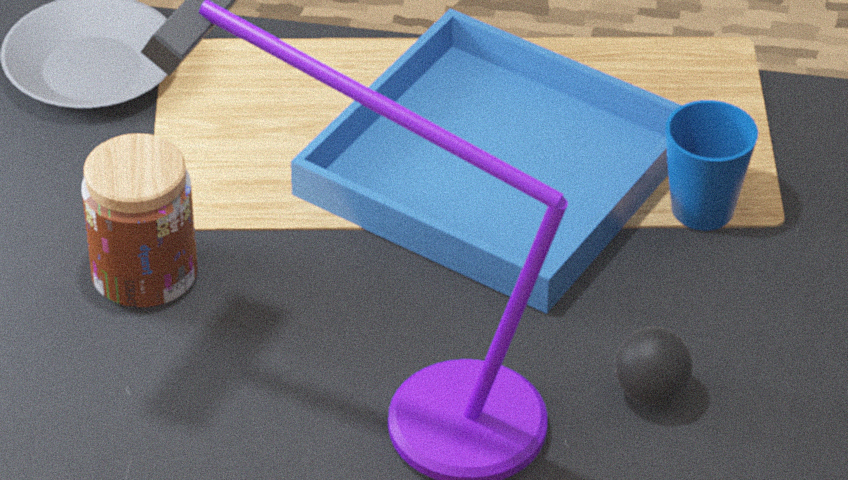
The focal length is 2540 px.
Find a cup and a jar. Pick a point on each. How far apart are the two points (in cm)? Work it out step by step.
Cup: at (708, 161), depth ≈ 192.1 cm
Jar: at (139, 220), depth ≈ 185.3 cm
Offset across the image ≈ 42.5 cm
Depth offset = 192.1 − 185.3 = 6.8 cm
Distance = √(offset across the image² + depth offset²) = √(42.5² + 6.8²) = 43.0 cm
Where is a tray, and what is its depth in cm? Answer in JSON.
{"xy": [515, 122], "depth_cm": 207.0}
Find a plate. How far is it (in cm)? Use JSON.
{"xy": [83, 52], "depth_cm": 213.2}
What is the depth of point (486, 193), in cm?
200.8
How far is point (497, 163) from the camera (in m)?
1.645
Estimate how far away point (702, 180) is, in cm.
193.9
